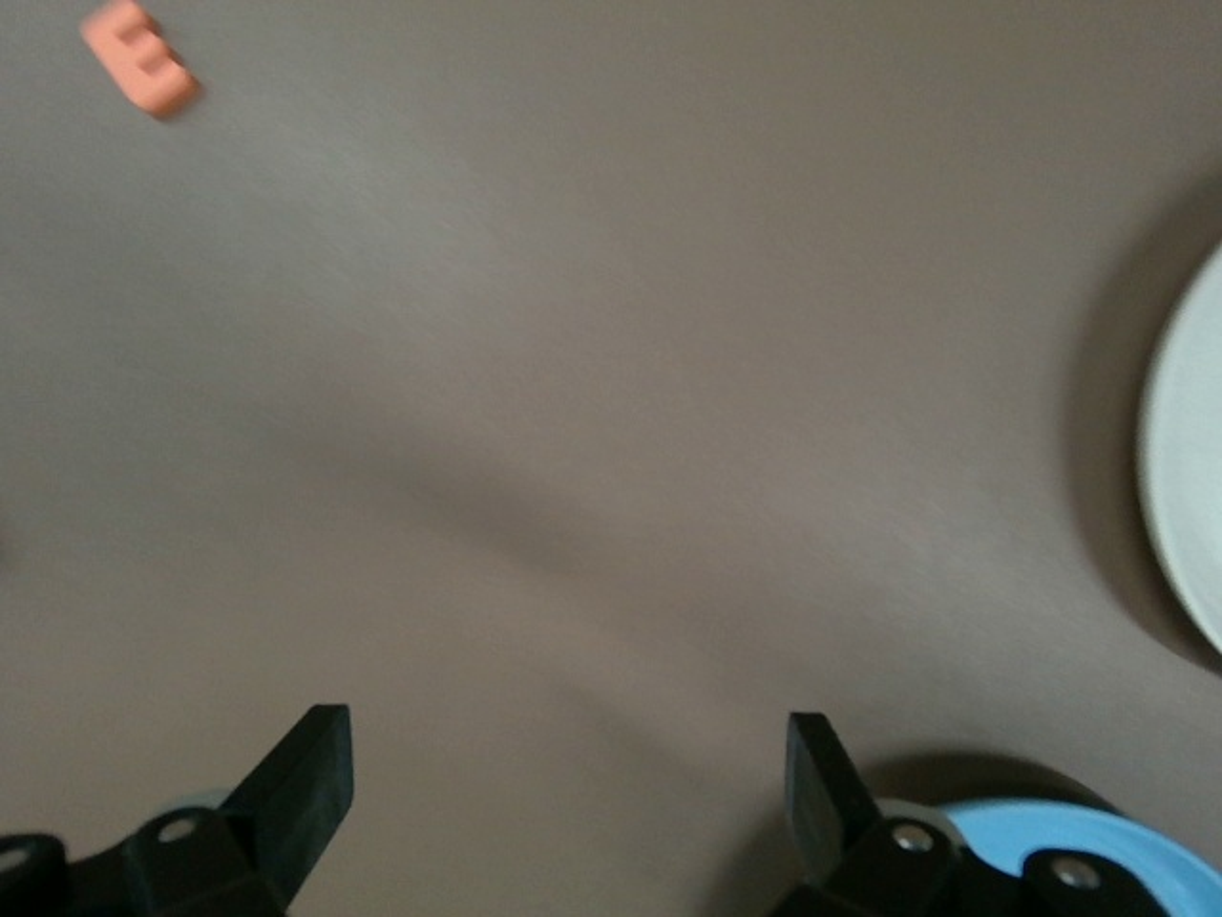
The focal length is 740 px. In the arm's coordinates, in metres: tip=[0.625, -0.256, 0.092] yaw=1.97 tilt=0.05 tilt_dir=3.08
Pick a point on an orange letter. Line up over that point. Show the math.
Orange letter: at (121, 33)
Going straight down, the gripper lands at: (582, 630)
Error right in the picture ~ -0.148 m
Error up in the picture ~ 0.204 m
Picture right, in the arm's axes = (cos(yaw), sin(yaw)) = (cos(1.97), sin(1.97)) = (-0.389, 0.921)
Picture up, in the arm's axes = (-sin(yaw), cos(yaw)) = (-0.921, -0.389)
Move = error right * picture right + error up * picture up = -0.148 * (-0.389, 0.921) + 0.204 * (-0.921, -0.389) = (-0.130, -0.216) m
New position = tip + move = (0.625, -0.256) + (-0.130, -0.216) = (0.495, -0.472) m
Distance to move = sqrt((-0.130)**2 + (-0.216)**2) = 0.252 m
Lined up before moving (within 0.02 m)? 0.252 >= 0.02, so no
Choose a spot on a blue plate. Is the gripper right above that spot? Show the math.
Blue plate: at (1003, 830)
Going straight down, the gripper lands at: (582, 630)
Error right in the picture ~ 0.145 m
Error up in the picture ~ -0.070 m
Picture right, in the arm's axes = (cos(yaw), sin(yaw)) = (cos(1.97), sin(1.97)) = (-0.389, 0.921)
Picture up, in the arm's axes = (-sin(yaw), cos(yaw)) = (-0.921, -0.389)
Move = error right * picture right + error up * picture up = 0.145 * (-0.389, 0.921) + (-0.070) * (-0.921, -0.389) = (0.008, 0.161) m
New position = tip + move = (0.625, -0.256) + (0.008, 0.161) = (0.633, -0.095) m
Distance to move = sqrt(0.008**2 + 0.161**2) = 0.161 m
Lined up (within 0.02 m)? 0.161 >= 0.02, so no
